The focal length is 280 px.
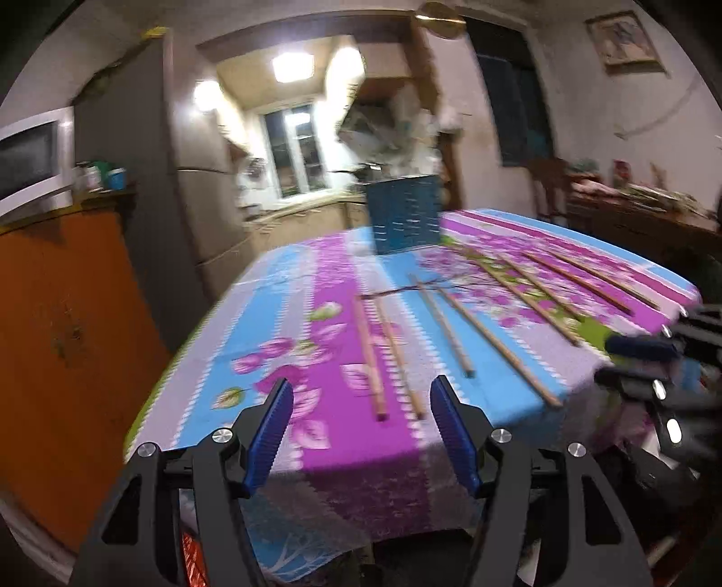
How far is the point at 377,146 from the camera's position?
246.7cm

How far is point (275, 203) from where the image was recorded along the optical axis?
11.126 ft

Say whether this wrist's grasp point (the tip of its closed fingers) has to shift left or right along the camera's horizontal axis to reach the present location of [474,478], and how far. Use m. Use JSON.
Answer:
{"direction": "right", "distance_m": 0.031}

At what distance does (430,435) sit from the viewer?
15.7cm

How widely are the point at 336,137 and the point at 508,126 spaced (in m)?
2.394

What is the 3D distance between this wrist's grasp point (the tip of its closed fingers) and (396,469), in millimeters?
72

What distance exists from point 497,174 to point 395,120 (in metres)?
1.148

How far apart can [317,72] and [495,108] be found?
2.055 meters

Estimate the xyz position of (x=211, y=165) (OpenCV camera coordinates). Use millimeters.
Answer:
(-645, -618, 972)

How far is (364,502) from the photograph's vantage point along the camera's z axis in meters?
0.155

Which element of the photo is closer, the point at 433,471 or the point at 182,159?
the point at 433,471

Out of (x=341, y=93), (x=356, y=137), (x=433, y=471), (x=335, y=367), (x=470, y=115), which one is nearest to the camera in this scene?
(x=433, y=471)

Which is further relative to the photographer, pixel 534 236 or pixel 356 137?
pixel 356 137

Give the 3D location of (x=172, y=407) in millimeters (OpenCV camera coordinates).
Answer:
(-190, 101, 221)

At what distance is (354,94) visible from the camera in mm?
1763

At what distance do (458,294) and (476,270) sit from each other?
85 millimetres

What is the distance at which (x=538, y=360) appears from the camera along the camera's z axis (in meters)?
0.189

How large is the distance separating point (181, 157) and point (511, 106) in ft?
7.191

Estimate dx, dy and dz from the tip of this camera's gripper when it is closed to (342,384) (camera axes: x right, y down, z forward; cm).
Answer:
(-1.4, 2.8, 9.0)

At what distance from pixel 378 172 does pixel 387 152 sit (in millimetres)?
790

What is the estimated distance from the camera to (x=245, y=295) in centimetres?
48.6

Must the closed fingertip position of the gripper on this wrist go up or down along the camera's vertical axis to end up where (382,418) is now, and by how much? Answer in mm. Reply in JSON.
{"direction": "down", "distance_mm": 41}

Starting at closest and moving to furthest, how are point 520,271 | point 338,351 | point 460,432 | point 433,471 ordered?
point 460,432, point 433,471, point 338,351, point 520,271

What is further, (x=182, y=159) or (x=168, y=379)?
(x=182, y=159)

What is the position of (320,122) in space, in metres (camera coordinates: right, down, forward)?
(-0.536, -2.522, 3.158)

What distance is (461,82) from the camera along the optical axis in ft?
4.248

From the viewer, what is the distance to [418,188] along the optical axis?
478mm
